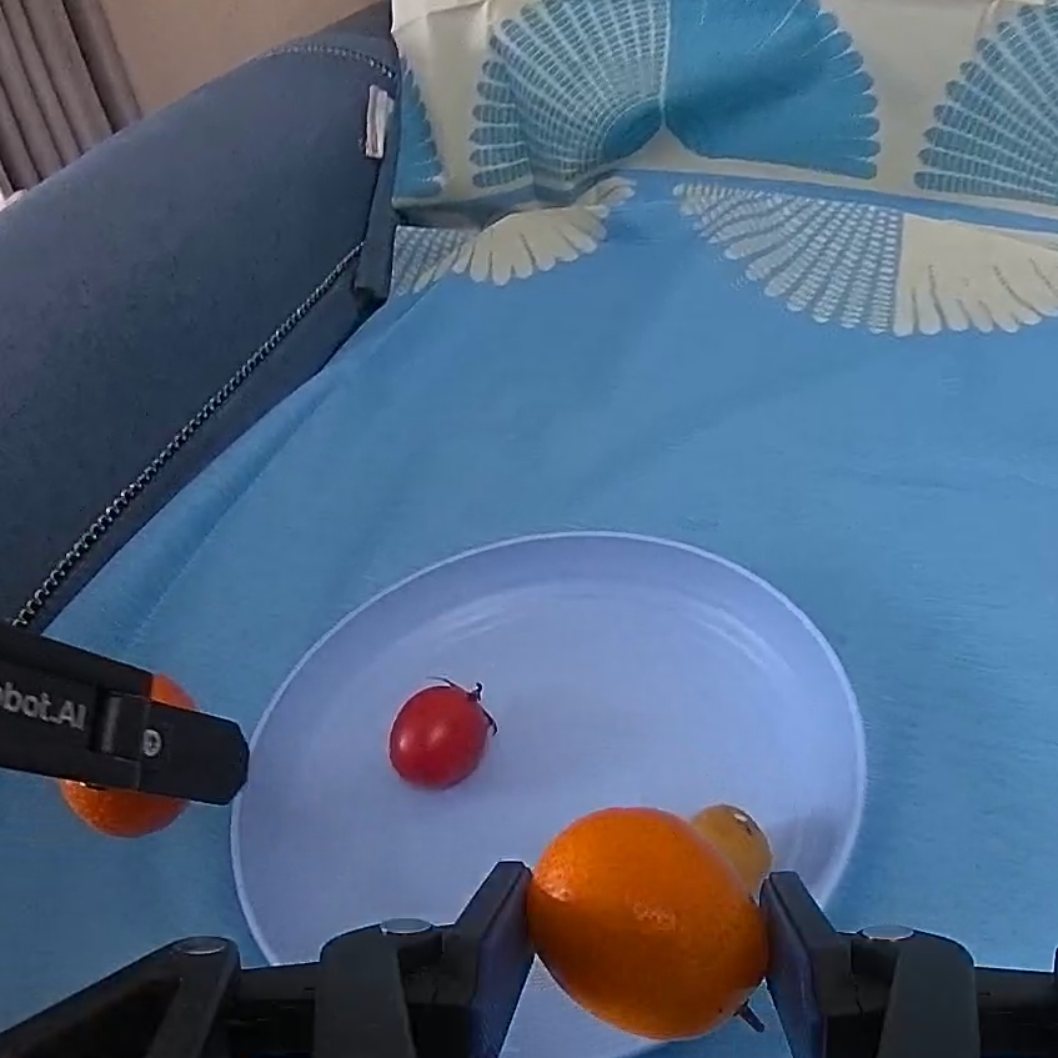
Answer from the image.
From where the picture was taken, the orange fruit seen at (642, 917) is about twelve centimetres away.
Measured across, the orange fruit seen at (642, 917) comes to three centimetres.
